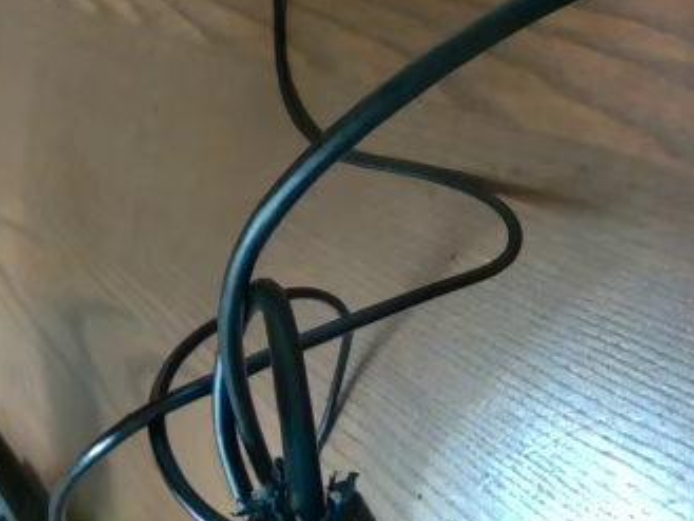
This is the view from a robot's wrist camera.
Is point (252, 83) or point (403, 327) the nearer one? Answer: point (403, 327)
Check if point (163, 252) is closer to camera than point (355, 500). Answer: no
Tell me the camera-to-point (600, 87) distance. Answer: about 249 millimetres
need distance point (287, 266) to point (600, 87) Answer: about 167 millimetres
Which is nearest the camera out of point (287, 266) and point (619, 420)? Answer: point (619, 420)
